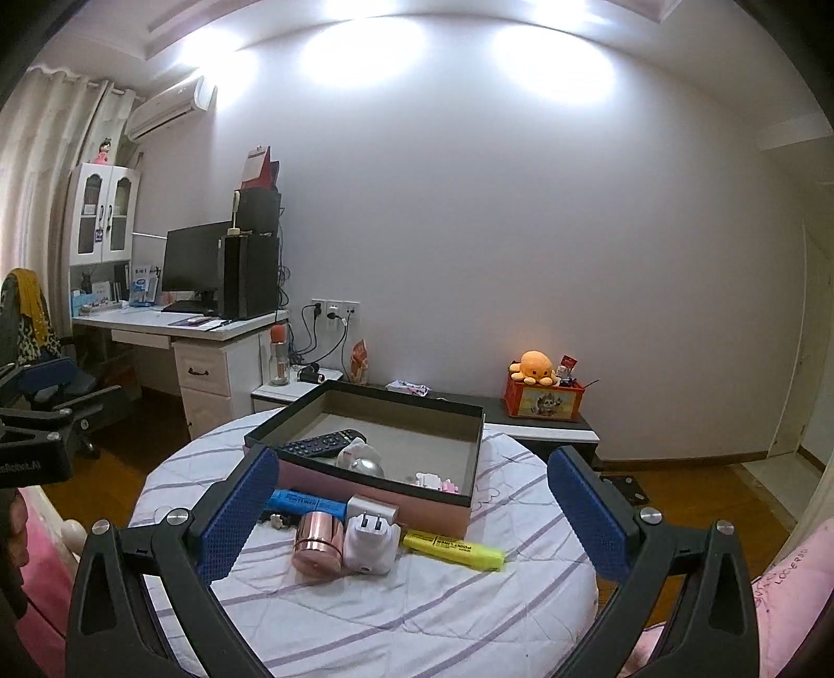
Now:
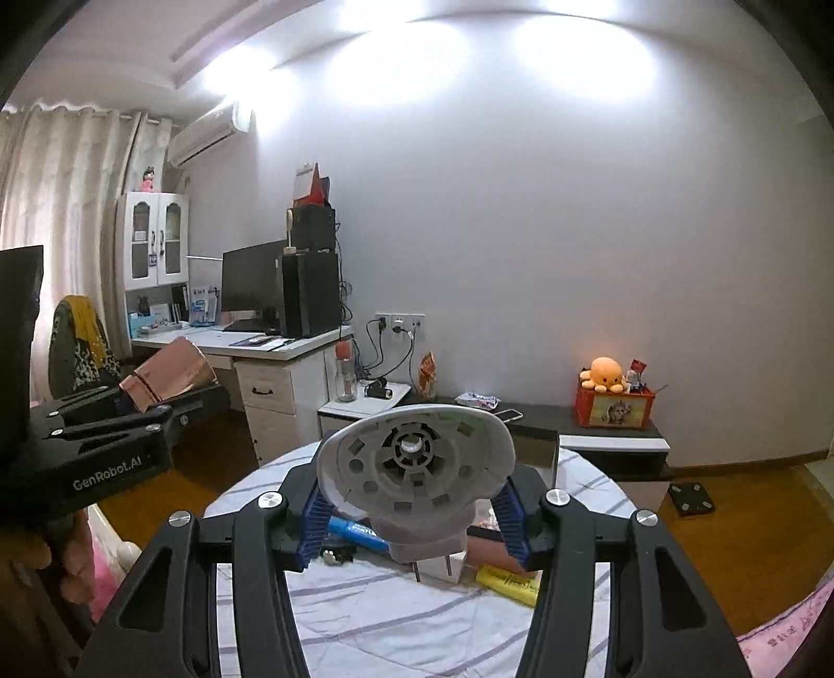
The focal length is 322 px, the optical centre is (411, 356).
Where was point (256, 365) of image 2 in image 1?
[193, 346]
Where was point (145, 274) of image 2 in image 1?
[90, 250]
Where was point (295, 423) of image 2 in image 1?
[229, 405]
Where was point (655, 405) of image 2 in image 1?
[584, 399]
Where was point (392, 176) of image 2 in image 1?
[340, 165]
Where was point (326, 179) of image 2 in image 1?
[276, 163]
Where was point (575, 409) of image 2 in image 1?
[504, 399]
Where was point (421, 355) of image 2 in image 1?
[353, 342]
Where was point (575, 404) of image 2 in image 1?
[504, 395]
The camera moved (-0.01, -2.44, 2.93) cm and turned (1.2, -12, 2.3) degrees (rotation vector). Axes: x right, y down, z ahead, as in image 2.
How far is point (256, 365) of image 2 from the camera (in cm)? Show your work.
Match in image 1: (193, 346)
Lens distortion: too large to triangulate
Depth by eye ~ 116.3 cm
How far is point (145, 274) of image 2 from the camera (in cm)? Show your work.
Match in image 1: (90, 250)
Lens distortion: too large to triangulate
Depth by eye ~ 157.5 cm
